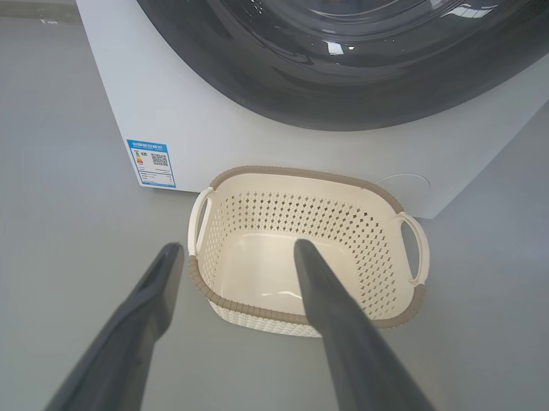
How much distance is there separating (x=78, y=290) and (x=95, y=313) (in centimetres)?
5.0

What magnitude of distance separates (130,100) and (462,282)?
0.60m

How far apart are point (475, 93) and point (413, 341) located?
337 millimetres

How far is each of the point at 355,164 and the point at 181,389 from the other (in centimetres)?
39.4

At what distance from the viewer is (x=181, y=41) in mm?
271

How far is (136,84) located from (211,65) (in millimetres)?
122

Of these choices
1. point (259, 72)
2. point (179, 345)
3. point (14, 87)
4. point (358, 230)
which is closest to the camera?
point (259, 72)

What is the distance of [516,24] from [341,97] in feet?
0.54

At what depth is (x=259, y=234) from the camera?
0.49 m

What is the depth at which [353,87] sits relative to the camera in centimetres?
30.9

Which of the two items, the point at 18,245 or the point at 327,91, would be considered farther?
the point at 18,245

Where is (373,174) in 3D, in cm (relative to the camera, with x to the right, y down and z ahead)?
(15.6, -4.9, 45.7)

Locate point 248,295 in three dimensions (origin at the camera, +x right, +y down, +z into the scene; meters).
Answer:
(-0.040, 0.138, 0.428)

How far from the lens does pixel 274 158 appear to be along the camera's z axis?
0.43 metres

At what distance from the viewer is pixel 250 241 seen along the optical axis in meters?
0.49

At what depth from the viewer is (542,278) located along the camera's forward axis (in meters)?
0.53

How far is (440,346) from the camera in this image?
424 mm

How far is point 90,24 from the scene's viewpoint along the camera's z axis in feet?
0.92

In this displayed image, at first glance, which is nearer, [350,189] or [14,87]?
[350,189]

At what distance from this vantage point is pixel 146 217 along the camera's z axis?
487 mm

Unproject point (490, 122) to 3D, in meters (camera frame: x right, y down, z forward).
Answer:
(0.278, -0.107, 0.374)

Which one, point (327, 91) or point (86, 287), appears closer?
point (327, 91)

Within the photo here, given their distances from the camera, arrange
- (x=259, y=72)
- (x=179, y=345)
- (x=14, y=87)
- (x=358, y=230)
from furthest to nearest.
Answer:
(x=14, y=87) > (x=358, y=230) > (x=179, y=345) > (x=259, y=72)
